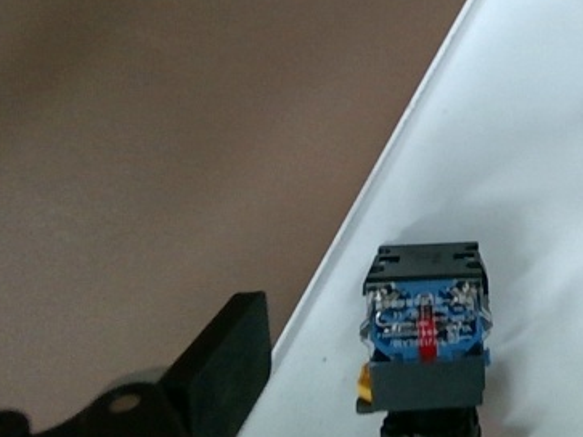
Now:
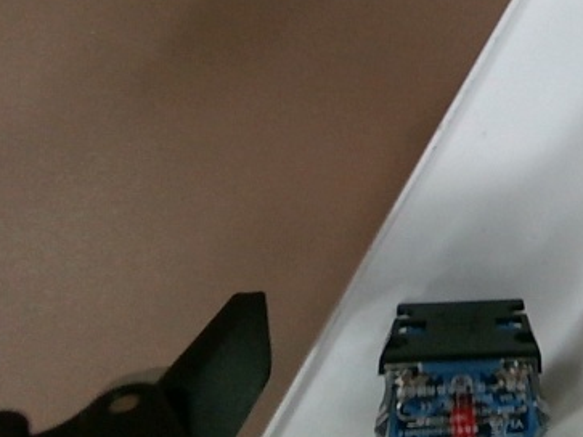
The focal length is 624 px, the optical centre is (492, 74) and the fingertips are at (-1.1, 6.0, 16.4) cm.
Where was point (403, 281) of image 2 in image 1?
[382, 227]
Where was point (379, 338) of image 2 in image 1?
[364, 271]
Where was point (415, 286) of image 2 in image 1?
[391, 230]
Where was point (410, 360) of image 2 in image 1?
[385, 280]
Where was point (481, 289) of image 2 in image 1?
[444, 233]
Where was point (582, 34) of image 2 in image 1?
[525, 34]
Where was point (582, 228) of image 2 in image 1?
[527, 187]
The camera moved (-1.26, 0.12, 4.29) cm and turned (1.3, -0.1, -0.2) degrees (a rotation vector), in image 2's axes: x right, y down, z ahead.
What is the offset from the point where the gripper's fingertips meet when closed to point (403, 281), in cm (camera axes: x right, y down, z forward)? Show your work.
In image 1: (382, 227)
Lens distortion: small
With the camera's turn undone = (382, 227) rotated by (-1.3, 0.1, 0.2) degrees = (382, 242)
Disparity in y = 242 − 281 = -39 px
Pixels from centre = 242 − 74 = 168 px
Depth = (focal length × move down − pixels from centre × move ahead) / disparity = (624 × 0.12 − 168 × 4.29) / (-39) = (74.88 − 720.72) / (-39) = -645.84 / (-39) = 16.6 cm
Right of the camera = (x − centre x) × depth / focal length = (403 − 492) × 16.6 / 624 = -2.4 cm
Down from the camera = (y − centre y) × depth / focal length = (281 − 74) × 16.6 / 624 = 5.5 cm
From the fingertips = (right, down, depth) − fingertips = (-2.4, 5.5, 16.6) − (-1.1, 6.0, 16.4) = (-1.3, -0.5, 0.2) cm
Between the fingers? yes
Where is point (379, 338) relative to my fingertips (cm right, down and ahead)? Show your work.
In image 1: (364, 271)
Lens distortion: small
With the camera's turn undone = (364, 271) rotated by (-1.3, 0.1, 0.2) degrees = (363, 286)
Disparity in y = 286 − 338 = -52 px
Pixels from centre = 286 − 74 = 212 px
Depth = (focal length × move down − pixels from centre × move ahead) / disparity = (624 × 0.12 − 212 × 4.29) / (-52) = (74.88 − 909.48) / (-52) = -834.6 / (-52) = 16.1 cm
Right of the camera = (x − centre x) × depth / focal length = (379 − 492) × 16.1 / 624 = -2.9 cm
Down from the camera = (y − centre y) × depth / focal length = (338 − 74) × 16.1 / 624 = 6.8 cm
From the fingertips = (right, down, depth) − fingertips = (-2.9, 6.8, 16.1) − (-1.1, 6.0, 16.4) = (-1.8, 0.8, -0.3) cm
Between the fingers? yes
